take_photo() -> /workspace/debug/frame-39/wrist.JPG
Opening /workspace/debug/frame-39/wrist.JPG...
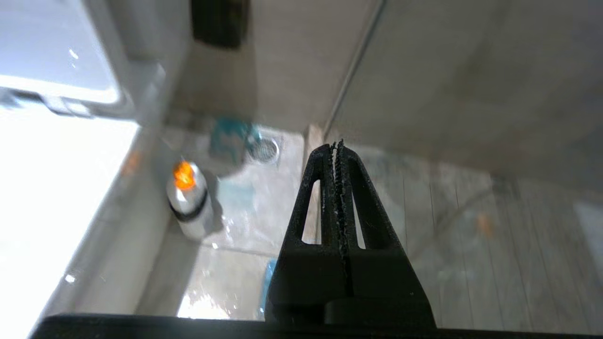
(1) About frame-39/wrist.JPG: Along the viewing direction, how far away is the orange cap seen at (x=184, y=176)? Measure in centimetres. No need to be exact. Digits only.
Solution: 50
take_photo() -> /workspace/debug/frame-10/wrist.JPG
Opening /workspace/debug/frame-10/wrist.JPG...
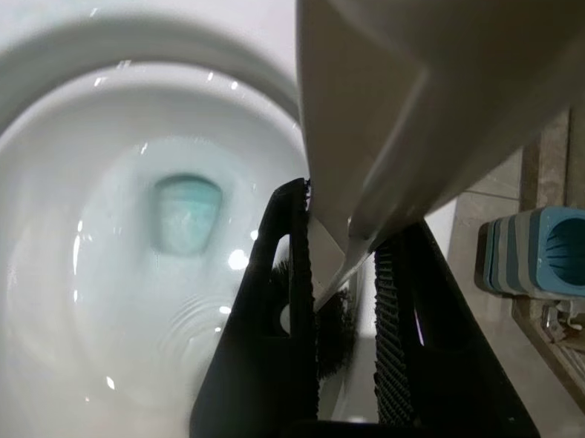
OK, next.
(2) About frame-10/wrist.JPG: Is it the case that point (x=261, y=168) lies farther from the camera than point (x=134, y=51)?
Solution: Yes.
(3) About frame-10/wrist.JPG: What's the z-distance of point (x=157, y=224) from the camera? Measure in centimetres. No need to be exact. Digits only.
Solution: 46
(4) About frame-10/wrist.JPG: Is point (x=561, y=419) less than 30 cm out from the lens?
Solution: No.
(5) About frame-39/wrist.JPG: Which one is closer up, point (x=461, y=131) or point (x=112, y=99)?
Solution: point (x=112, y=99)
